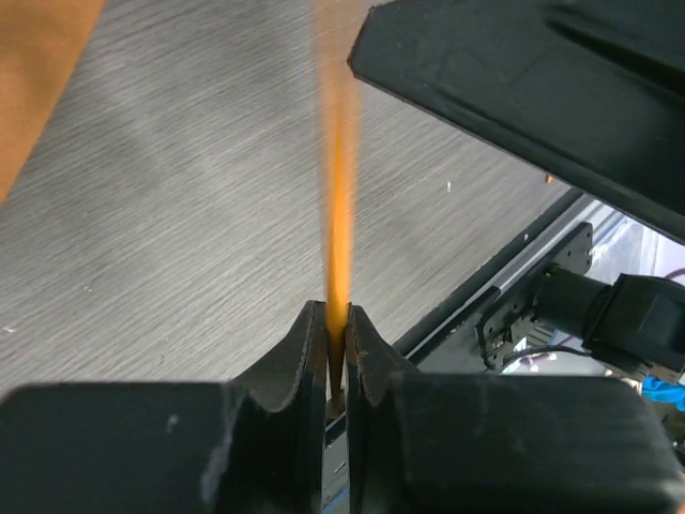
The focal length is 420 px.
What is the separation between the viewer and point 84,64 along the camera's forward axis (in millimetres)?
171

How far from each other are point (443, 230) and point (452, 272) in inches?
1.74

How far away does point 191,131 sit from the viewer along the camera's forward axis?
204 mm

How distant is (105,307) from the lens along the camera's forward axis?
20.5cm

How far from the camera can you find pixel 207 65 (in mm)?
199

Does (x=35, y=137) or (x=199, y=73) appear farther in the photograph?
(x=199, y=73)

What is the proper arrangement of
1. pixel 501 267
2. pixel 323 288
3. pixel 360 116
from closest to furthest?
pixel 360 116
pixel 323 288
pixel 501 267

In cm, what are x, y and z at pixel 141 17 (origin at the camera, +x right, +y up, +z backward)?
(-8.7, 10.4, -17.8)

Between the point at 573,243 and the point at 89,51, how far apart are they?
47.1 centimetres

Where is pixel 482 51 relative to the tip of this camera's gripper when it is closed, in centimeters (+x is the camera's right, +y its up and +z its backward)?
(2.9, 5.7, 7.1)

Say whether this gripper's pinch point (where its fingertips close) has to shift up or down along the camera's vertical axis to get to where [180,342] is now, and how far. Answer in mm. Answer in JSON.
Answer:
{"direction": "down", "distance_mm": 28}

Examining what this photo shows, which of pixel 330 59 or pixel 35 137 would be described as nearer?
pixel 35 137

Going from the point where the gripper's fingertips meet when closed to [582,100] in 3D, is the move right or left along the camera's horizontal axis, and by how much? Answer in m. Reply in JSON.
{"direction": "right", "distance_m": 0.048}

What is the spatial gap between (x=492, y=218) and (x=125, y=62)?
1.002 ft

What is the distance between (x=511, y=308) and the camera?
427mm

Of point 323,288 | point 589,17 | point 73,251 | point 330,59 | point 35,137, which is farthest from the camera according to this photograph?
point 323,288

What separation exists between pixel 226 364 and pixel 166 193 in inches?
4.35

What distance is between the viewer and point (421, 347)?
38.7cm

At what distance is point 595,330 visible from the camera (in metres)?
0.383

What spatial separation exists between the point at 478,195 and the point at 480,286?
0.329ft

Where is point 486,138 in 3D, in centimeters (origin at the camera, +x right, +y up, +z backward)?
(2.8, 2.4, -8.3)

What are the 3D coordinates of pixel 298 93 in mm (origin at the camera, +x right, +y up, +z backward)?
(-25, 91, -231)

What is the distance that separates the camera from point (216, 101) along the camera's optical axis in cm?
20.7

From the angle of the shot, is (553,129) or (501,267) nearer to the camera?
(553,129)

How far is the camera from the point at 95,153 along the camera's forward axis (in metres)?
0.183

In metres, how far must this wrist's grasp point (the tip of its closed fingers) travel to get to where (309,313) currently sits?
0.022

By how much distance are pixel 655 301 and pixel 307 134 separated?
0.323m
